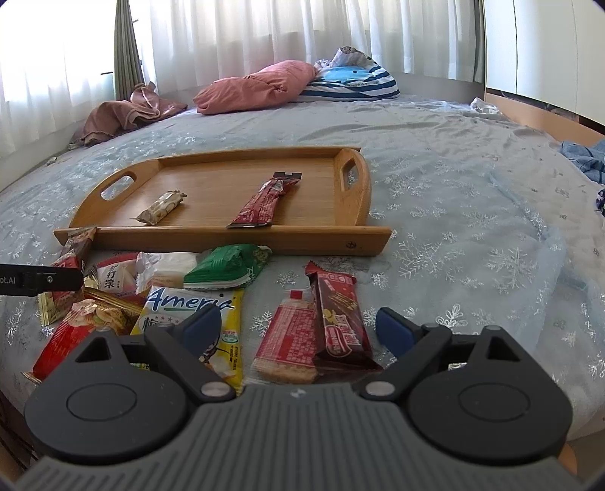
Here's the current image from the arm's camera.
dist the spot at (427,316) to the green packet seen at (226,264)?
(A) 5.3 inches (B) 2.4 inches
(A) 5.3 inches
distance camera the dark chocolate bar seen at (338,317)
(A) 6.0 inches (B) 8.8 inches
(A) 6.0 inches
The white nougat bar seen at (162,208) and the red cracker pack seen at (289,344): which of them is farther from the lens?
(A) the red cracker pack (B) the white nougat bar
(B) the white nougat bar
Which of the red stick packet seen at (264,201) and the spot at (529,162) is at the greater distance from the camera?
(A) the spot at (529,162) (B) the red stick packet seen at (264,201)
(A) the spot at (529,162)
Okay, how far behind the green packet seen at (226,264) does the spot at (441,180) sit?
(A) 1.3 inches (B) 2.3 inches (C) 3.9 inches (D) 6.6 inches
(D) 6.6 inches
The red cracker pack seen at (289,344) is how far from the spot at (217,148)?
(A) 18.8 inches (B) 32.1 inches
(A) 18.8 inches
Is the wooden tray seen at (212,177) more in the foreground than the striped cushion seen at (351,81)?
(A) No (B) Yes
(B) Yes
